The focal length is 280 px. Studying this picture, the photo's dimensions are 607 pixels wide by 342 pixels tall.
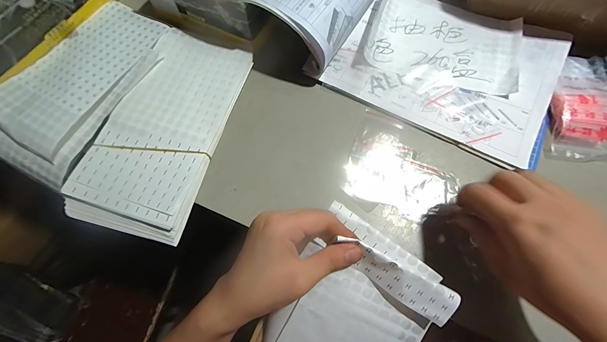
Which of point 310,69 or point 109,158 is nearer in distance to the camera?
point 109,158

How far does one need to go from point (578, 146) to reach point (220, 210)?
1.359ft

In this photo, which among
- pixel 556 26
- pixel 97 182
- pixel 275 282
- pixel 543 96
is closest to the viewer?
pixel 275 282

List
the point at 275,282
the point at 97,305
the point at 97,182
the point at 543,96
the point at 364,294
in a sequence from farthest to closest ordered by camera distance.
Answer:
the point at 97,305
the point at 543,96
the point at 97,182
the point at 364,294
the point at 275,282

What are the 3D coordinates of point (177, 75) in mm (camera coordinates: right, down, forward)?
(-160, -121, 357)

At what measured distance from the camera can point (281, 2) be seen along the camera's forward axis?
313 millimetres

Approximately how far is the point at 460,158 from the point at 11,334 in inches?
31.48

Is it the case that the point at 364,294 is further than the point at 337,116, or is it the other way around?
the point at 337,116

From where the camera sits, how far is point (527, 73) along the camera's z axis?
0.36m

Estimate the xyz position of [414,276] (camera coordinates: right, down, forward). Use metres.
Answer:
(0.099, 0.094, 0.252)

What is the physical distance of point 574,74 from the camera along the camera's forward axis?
0.35m

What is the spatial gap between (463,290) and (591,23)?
38.1 cm

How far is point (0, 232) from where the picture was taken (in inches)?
29.47

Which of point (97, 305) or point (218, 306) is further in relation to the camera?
point (97, 305)

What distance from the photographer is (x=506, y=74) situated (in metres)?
0.36

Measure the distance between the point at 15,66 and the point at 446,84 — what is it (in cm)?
54.7

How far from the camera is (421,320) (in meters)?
0.28

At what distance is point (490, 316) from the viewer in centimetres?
27.8

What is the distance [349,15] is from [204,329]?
36.8 cm

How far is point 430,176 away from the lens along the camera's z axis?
32.2 cm

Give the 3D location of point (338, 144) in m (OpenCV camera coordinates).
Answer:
(0.042, -0.031, 0.332)

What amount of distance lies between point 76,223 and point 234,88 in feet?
2.65

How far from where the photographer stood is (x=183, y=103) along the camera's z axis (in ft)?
1.12
